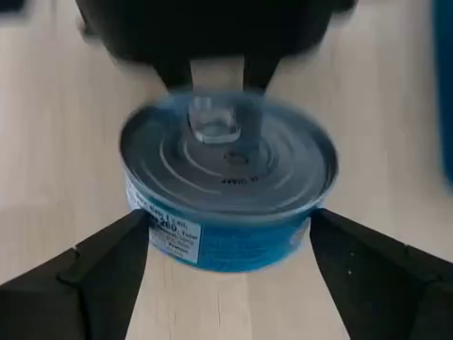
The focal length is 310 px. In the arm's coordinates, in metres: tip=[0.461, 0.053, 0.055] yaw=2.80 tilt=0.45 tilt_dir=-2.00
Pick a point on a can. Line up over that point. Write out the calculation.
Can: at (229, 157)
Spot straight below the gripper: (233, 221)
Error right in the image ≈ -0.002 m
Error up in the image ≈ 0.023 m
Image right, in the arm's axes = (cos(yaw), sin(yaw)) = (cos(2.80), sin(2.80)) = (-0.942, 0.335)
Image up, in the arm's axes = (-sin(yaw), cos(yaw)) = (-0.335, -0.942)
Move = error right × image right + error up × image up = -0.002 × (-0.942, 0.335) + 0.023 × (-0.335, -0.942) = (-0.006, -0.022) m
Goal = tip + move = (0.461, 0.053) + (-0.006, -0.022) = (0.455, 0.031) m
Length of the move = √((-0.006)² + (-0.022)²) = 0.023 m
Lined up before moving (within 0.02 m)? 0.023 ≥ 0.02, so no
